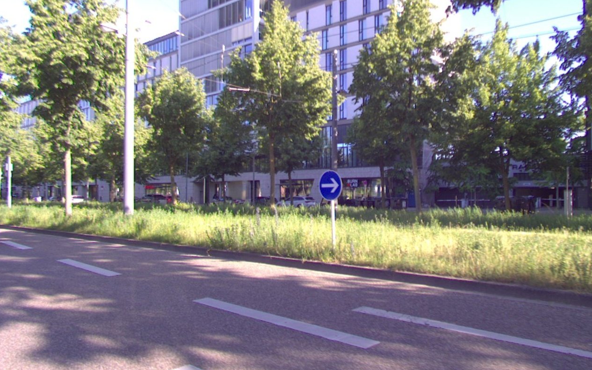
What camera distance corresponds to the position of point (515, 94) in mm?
29782

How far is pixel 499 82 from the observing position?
1094 inches

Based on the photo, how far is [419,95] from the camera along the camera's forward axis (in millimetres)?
22649

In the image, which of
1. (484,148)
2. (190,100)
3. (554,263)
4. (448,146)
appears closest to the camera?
(554,263)

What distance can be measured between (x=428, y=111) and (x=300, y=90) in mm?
8326

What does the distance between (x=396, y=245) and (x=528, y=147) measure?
24.1 meters

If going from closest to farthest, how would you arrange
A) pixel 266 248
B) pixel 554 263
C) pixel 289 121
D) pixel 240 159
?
pixel 554 263
pixel 266 248
pixel 289 121
pixel 240 159

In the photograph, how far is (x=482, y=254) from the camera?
7296mm

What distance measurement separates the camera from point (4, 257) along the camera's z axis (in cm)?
1210

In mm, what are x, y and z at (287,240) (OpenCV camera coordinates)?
(-165, 1188, 10391)

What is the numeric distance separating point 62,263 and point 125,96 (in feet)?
24.6

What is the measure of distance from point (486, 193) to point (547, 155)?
2373cm

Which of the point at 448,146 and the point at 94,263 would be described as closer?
the point at 94,263

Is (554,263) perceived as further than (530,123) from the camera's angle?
No

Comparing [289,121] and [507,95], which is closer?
[289,121]

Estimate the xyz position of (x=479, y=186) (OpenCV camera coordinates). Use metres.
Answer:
(18.36, 0.19, 45.44)

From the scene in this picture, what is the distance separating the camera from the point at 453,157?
3300 cm

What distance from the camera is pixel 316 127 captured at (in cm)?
3091

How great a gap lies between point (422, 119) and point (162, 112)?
761 inches

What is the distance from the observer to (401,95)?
20555mm

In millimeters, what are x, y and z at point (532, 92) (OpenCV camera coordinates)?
(13888, -5258, 26432)

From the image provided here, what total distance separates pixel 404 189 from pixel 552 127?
22811 millimetres

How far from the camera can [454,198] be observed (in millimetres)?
57679
